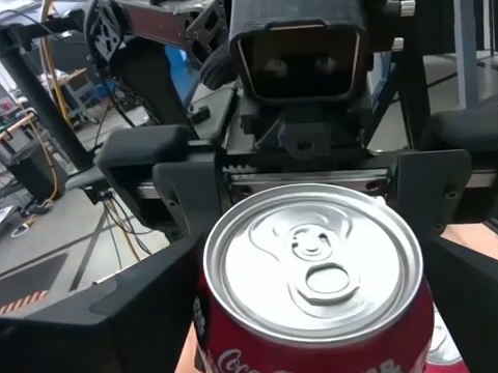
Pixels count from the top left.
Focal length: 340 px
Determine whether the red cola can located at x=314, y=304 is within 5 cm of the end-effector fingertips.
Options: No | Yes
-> Yes
